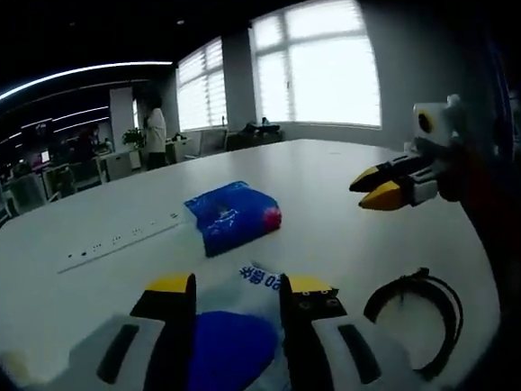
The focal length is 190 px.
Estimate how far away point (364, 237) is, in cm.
24.3
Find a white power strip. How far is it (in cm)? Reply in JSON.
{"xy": [129, 237], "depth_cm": 29.0}
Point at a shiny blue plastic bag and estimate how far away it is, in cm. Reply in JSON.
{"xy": [234, 214], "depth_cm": 27.0}
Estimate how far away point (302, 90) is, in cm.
208.5
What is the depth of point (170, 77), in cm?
394.0
